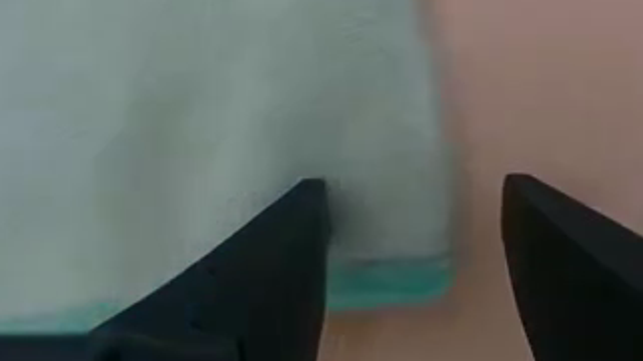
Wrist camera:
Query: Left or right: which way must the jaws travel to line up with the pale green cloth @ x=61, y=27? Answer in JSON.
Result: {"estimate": "left"}
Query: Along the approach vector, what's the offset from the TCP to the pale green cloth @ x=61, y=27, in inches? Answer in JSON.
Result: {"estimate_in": 1.0}
